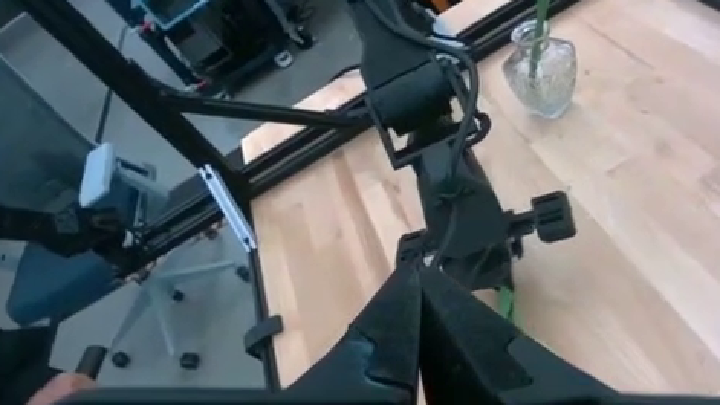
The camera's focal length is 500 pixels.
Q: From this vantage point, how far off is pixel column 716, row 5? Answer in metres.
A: approx. 0.627 m
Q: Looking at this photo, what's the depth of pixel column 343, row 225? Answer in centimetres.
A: approx. 72.4 cm
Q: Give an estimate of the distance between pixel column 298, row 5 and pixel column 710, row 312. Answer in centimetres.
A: approx. 322.4 cm
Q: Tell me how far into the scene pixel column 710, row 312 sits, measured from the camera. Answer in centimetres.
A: approx. 43.6 cm
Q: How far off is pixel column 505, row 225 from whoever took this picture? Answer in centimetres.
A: approx. 39.0 cm
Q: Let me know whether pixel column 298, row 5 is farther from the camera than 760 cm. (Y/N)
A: N
